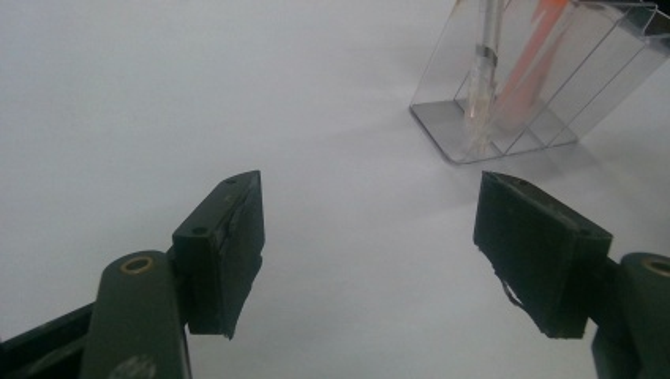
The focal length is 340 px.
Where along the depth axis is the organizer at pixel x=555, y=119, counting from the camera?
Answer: Roughly 0.209 metres.
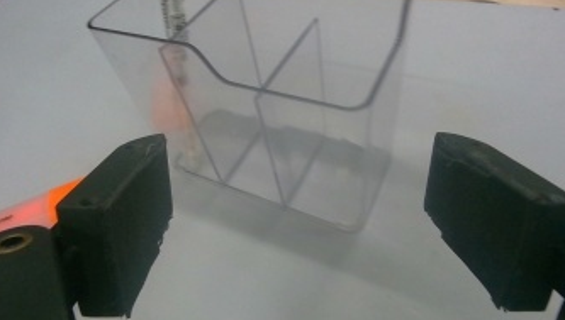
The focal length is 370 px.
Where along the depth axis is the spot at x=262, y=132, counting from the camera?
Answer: Roughly 0.157 metres.
